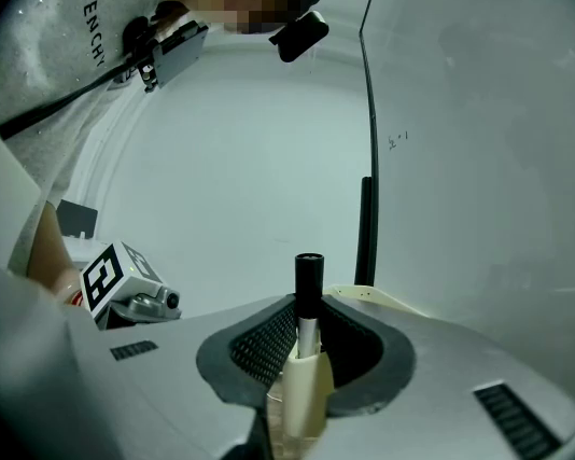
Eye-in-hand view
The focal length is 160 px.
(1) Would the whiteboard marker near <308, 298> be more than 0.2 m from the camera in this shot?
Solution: no
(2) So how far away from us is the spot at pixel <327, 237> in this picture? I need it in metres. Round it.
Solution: Somewhere near 1.3 m.
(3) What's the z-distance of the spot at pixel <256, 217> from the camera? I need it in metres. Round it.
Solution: Roughly 1.2 m from the viewpoint.
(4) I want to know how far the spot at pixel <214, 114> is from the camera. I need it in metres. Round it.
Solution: Maybe 1.2 m.
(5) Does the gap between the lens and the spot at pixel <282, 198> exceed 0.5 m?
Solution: yes
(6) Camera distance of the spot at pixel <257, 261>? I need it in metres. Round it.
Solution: 1.3 m from the camera.
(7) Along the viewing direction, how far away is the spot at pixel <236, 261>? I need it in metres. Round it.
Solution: That's 1.2 m.
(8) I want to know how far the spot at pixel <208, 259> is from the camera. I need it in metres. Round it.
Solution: It's about 1.2 m away.
